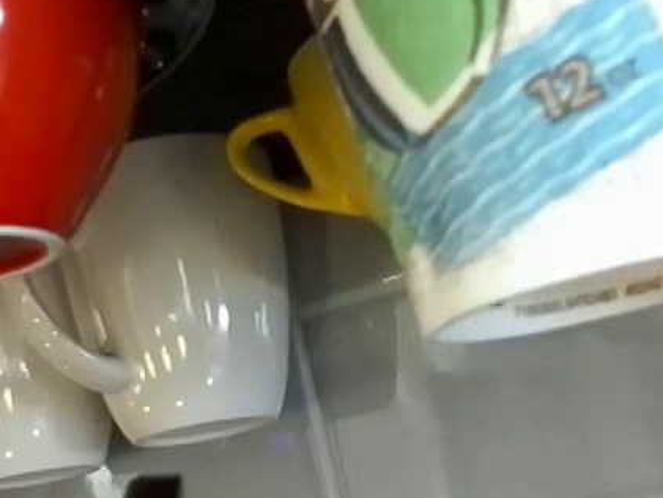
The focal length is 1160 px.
depth of the paper cup near x=574, y=117: 153 millimeters.
closest between the surface at x=562, y=120 and the surface at x=470, y=363: The surface at x=562, y=120.
which farther the surface at x=170, y=216 or the surface at x=592, y=27: The surface at x=170, y=216.
the surface at x=155, y=437 z-depth: 413 millimeters.
the surface at x=462, y=174 depth from viewpoint: 161 millimeters.
the paper cup near x=574, y=117 to the surface at x=470, y=363 straight line: 292 millimeters.
the surface at x=238, y=435 camera range: 475 millimeters.
Distance (the surface at x=592, y=27, the surface at x=238, y=435): 346 millimeters.
